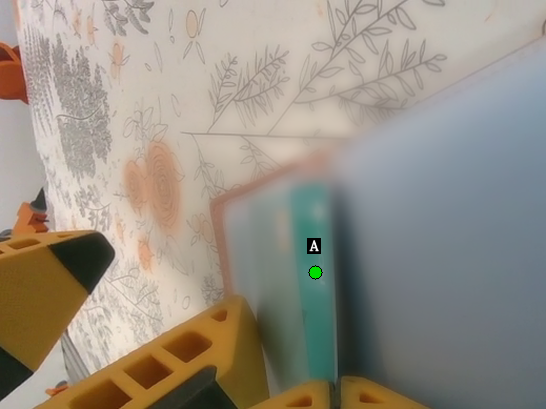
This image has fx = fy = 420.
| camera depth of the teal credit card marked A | 4 in |
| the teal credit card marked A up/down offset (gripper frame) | up 1 in |
